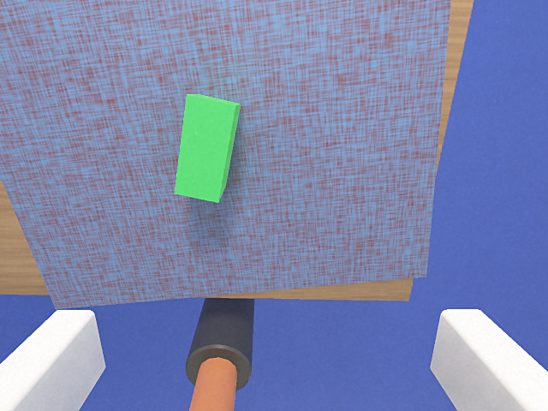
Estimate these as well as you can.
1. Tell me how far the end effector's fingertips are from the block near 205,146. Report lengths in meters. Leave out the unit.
0.204
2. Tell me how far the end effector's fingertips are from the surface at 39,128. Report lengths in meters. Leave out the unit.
0.348
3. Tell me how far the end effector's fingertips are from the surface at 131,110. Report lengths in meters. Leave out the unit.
0.293
